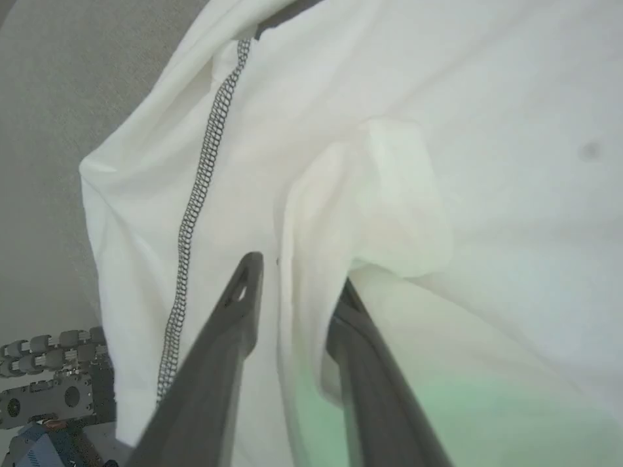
Q1. So how far away from us is pixel x=434, y=308 in this picture, in metres? Number only.
A1. 0.118

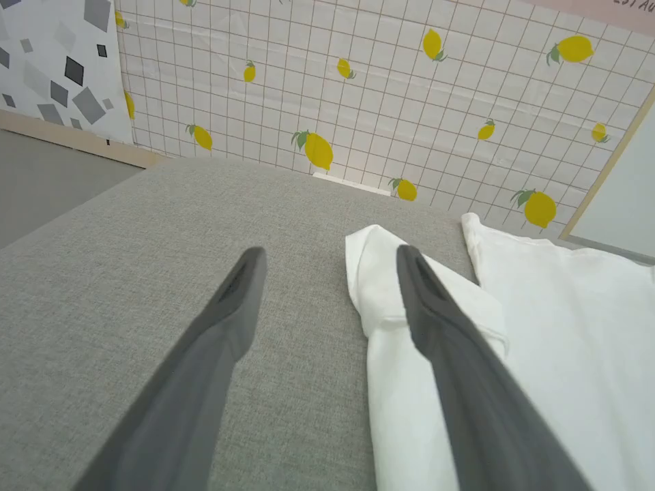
Q2. So how far away from us is pixel x=589, y=405 in this picture, in metres? Number only.
A2. 0.198

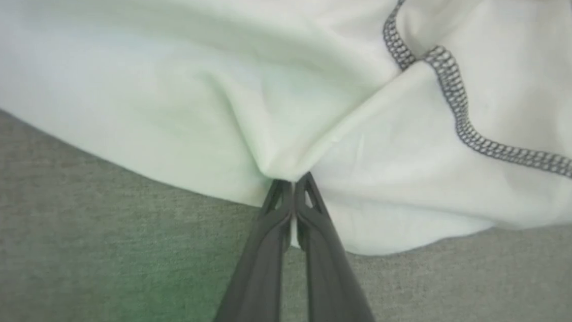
Q3. So how far away from us is pixel x=354, y=31 in this picture, in metres? Number only.
A3. 0.107

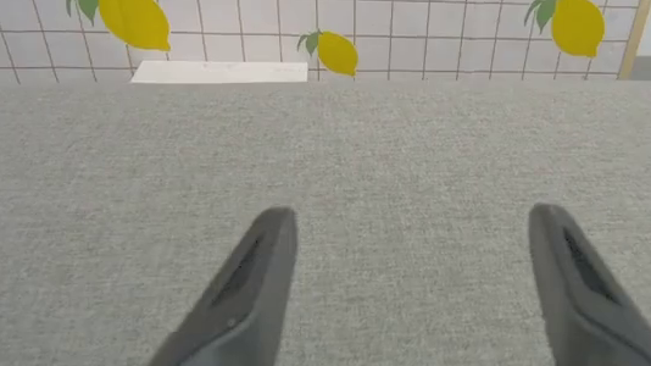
Q4. So how far away from us is pixel x=383, y=314 in this picture, in metres? Number only.
A4. 0.180

